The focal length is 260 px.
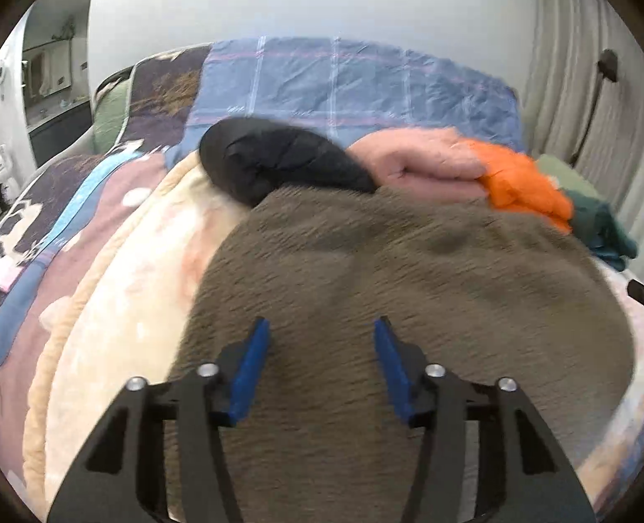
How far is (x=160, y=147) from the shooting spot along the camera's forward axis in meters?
0.77

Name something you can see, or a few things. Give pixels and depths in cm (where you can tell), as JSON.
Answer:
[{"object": "brown fleece garment", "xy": [404, 292]}, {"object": "bed", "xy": [126, 259], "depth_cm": 27.4}]

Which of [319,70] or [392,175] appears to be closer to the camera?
[392,175]

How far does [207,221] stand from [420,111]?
3.040 feet

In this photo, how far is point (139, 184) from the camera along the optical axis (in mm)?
452

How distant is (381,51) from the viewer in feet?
2.51

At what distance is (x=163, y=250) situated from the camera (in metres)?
0.28

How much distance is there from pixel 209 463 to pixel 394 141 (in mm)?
404

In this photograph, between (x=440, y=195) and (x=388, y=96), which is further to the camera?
(x=388, y=96)

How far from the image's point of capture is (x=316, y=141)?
322 mm

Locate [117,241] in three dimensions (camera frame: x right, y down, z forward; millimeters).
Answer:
(-326, -30, 310)

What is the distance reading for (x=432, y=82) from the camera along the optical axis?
0.80 metres

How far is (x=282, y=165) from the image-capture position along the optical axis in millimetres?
295

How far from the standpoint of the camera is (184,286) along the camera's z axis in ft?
0.75

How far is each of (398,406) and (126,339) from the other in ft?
0.83

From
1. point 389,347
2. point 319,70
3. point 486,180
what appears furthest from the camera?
point 319,70

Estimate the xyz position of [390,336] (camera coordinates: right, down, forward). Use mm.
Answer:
(28, 31, 99)

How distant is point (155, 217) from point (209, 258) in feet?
0.64
